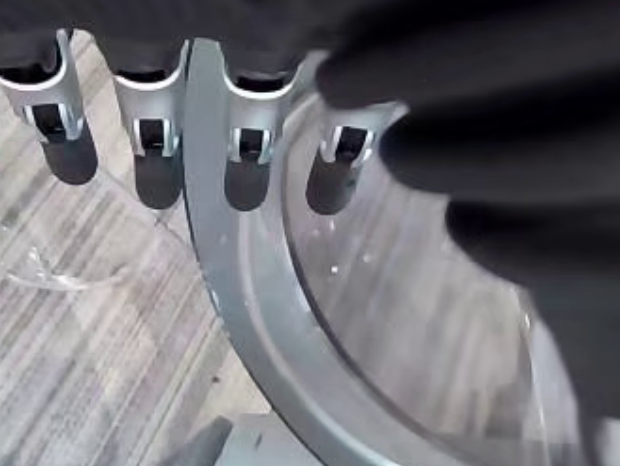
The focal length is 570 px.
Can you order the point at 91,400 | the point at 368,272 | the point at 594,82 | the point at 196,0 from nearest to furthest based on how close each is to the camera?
the point at 594,82 < the point at 196,0 < the point at 368,272 < the point at 91,400

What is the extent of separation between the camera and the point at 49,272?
21.56 inches

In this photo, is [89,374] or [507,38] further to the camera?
[89,374]

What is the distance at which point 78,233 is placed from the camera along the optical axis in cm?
57.3

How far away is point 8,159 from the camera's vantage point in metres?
0.54

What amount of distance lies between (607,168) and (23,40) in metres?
0.11

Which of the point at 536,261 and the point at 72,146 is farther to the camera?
the point at 72,146

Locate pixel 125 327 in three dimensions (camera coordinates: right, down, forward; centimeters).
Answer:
(-19.8, 10.1, 58.9)

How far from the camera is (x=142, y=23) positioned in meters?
0.08

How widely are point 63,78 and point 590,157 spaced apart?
118 mm

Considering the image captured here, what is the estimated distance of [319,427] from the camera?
38.0cm

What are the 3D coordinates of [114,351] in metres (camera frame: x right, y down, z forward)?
(-0.206, 0.125, 0.577)

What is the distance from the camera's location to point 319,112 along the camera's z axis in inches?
11.68

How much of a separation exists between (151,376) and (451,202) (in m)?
0.58

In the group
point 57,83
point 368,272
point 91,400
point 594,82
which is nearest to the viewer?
point 594,82

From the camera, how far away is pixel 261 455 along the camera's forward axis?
593 mm

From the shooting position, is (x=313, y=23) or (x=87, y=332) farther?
(x=87, y=332)

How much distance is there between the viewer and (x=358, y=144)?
150mm

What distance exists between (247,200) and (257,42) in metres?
0.11

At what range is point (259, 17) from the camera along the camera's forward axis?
0.250ft

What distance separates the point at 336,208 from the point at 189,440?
1.681 ft

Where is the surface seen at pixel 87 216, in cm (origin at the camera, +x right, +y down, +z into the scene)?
(-23.5, -1.8, 58.2)

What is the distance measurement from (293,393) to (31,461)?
0.30m
